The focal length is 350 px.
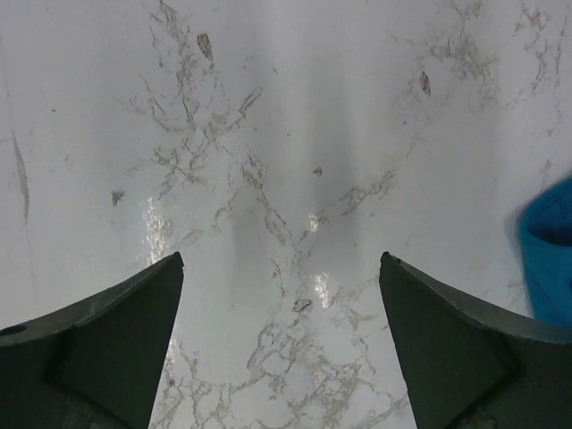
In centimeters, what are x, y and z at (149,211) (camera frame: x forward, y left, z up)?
(20.5, 7.9, 0.2)

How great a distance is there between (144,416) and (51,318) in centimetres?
4.7

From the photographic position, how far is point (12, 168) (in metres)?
0.199

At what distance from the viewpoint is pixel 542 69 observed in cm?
20.4

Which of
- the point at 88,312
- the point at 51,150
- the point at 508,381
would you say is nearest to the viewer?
the point at 508,381

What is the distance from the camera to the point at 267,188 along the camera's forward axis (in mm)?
206

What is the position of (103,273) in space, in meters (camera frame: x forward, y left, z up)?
(0.208, 0.109, -0.035)

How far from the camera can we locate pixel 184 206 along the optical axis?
206 mm

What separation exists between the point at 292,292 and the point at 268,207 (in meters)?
0.054

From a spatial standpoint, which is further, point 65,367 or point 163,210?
point 163,210

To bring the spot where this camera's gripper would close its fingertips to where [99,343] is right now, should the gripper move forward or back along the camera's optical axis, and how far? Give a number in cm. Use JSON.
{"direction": "back", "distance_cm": 6.6}

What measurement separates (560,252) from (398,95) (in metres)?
0.124

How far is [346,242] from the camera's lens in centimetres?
21.2

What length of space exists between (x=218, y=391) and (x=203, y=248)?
0.093 metres

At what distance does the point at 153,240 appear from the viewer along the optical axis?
0.207 m

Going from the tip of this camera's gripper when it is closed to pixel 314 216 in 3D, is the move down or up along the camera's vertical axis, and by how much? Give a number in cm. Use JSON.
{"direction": "up", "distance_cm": 2.0}

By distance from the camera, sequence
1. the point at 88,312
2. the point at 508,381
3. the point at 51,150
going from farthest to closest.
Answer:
the point at 51,150 → the point at 88,312 → the point at 508,381

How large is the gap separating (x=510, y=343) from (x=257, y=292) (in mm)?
162

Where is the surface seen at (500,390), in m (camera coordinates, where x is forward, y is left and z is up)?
(0.067, -0.042, -0.034)

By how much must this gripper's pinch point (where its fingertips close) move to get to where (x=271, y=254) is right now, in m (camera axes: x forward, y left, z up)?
(0.062, 0.006, -0.003)

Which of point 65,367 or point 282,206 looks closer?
point 65,367

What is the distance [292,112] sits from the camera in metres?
0.202

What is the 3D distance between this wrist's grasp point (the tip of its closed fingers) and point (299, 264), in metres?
0.065

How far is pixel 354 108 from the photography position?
203 mm

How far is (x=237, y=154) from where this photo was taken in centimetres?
20.3

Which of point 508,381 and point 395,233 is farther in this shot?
point 395,233

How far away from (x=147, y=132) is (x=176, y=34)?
5.7cm
